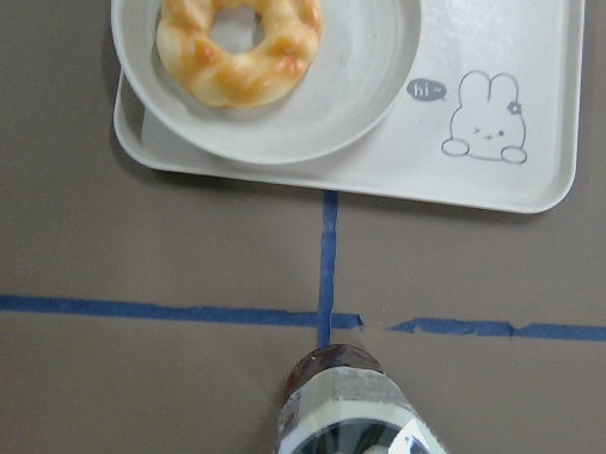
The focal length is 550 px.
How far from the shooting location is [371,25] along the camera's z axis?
0.379m

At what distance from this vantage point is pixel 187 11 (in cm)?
34.9

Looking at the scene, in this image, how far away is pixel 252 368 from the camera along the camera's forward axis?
0.360m

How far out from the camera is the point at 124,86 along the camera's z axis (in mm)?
369

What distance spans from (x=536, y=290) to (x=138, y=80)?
296mm

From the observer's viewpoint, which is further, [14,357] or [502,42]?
[502,42]

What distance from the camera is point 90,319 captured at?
1.179ft

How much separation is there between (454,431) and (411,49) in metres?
0.253

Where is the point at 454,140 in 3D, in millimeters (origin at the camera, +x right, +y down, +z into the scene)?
(105, -60, 380)

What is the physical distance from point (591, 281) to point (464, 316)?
0.093 m

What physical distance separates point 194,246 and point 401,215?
0.459 feet

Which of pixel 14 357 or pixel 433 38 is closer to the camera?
pixel 14 357

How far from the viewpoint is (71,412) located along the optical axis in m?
0.353

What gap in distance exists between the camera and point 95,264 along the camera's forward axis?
363mm

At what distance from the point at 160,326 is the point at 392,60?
0.768 ft

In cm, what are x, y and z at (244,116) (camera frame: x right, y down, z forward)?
(-3.9, -7.4, 36.8)

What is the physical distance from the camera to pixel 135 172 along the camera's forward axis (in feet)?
1.215

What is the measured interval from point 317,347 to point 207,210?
0.116 m

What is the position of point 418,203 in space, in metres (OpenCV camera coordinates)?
(0.079, -0.016, 0.375)

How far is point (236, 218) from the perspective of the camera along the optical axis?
370mm
